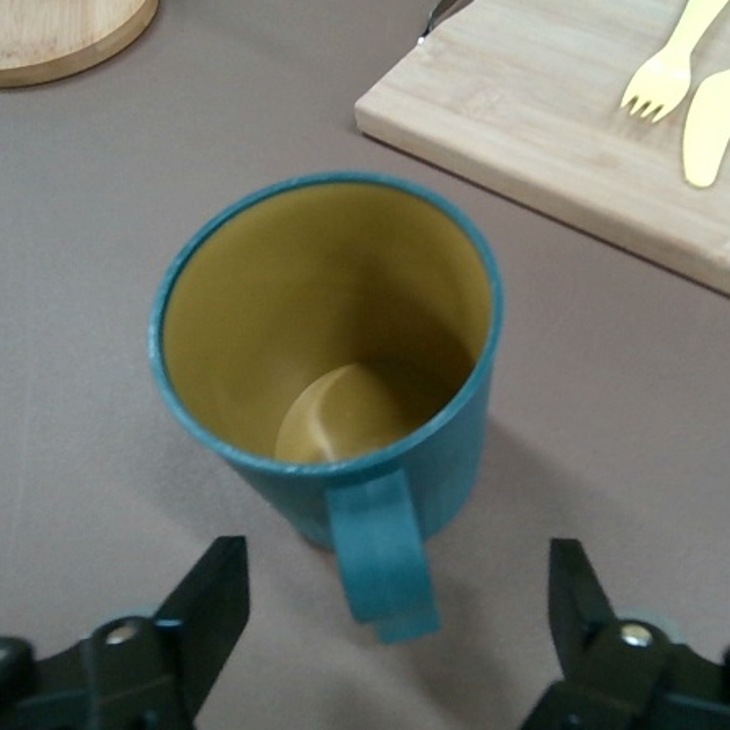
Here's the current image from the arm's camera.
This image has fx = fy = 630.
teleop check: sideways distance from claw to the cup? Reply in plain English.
It's 29mm to the left.
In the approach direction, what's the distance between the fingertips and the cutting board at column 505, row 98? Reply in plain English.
Roughly 152mm.
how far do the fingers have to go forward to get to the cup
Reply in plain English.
About 62mm along the axis.
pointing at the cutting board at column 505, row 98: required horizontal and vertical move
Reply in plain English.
43mm to the right and 168mm up to line up with the cutting board at column 505, row 98.
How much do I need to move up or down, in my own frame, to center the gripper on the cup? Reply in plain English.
You need 64mm up.
